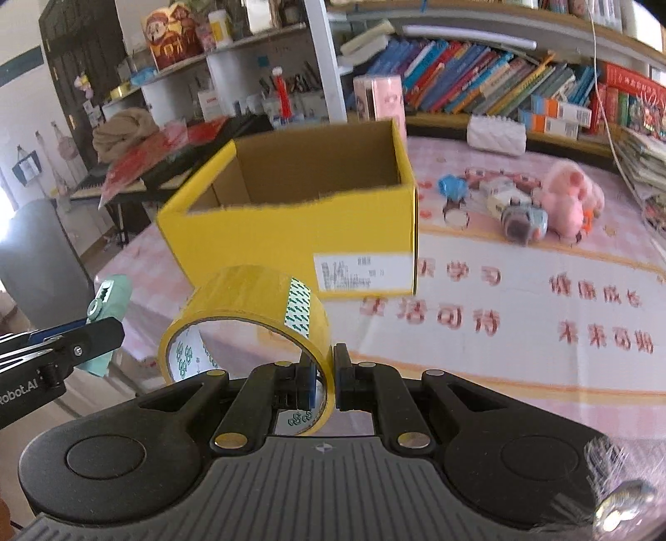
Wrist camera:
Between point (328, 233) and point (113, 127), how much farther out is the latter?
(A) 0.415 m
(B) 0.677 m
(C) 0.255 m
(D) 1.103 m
B
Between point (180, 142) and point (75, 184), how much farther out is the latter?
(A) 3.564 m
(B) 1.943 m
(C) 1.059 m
C
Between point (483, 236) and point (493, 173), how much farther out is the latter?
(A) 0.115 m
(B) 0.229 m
A
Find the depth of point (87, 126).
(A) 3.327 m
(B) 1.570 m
B
